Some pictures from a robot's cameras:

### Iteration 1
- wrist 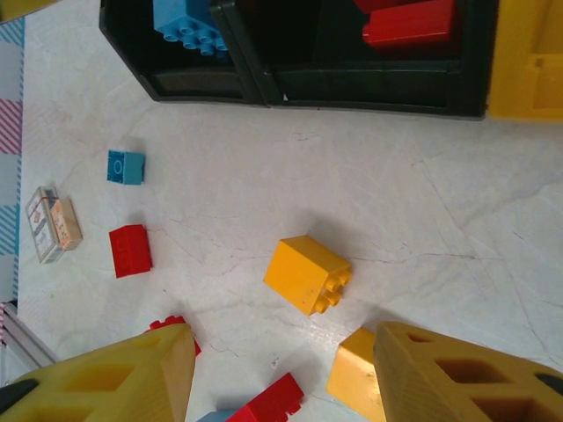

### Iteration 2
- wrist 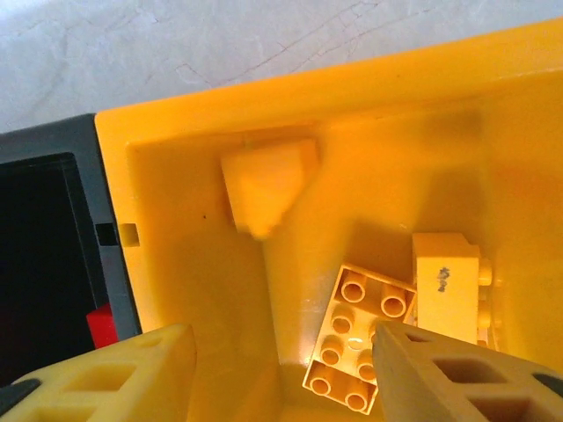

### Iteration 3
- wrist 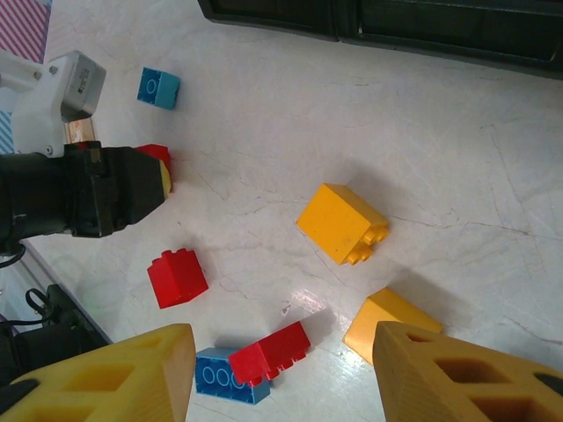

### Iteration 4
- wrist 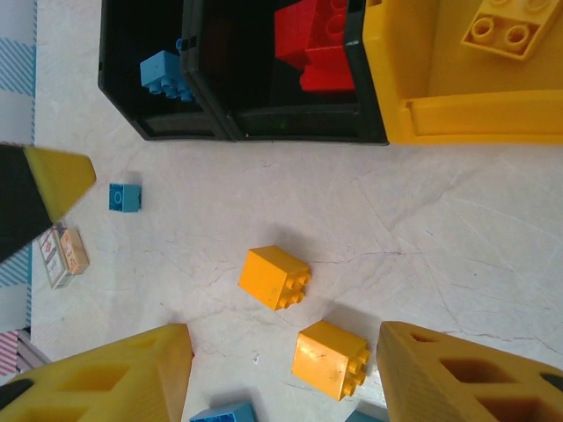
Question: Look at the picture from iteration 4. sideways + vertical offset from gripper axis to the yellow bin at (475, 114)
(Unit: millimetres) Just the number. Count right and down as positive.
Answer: (+91, -42)

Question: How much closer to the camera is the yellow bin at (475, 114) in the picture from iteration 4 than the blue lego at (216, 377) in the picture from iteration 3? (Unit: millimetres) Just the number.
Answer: 110

